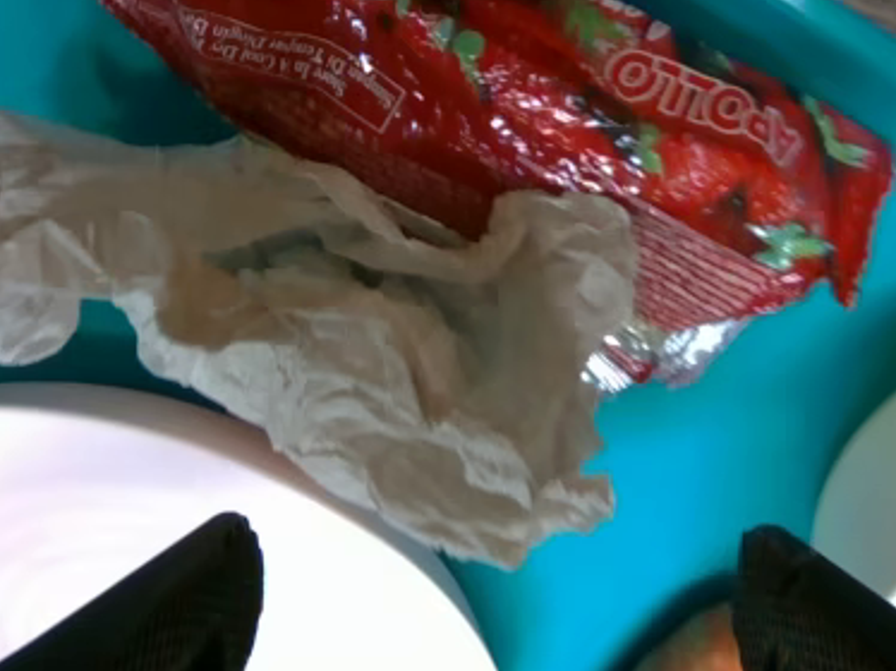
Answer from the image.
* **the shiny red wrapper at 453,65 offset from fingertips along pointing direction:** 3.1 centimeters.
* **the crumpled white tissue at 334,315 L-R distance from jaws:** Left: 2.2 centimeters.
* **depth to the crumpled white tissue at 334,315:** 10.5 centimeters.
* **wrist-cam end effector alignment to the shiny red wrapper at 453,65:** Left: 0.5 centimeters, then up: 5.3 centimeters.
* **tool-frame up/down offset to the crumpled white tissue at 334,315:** Up: 2.2 centimeters.
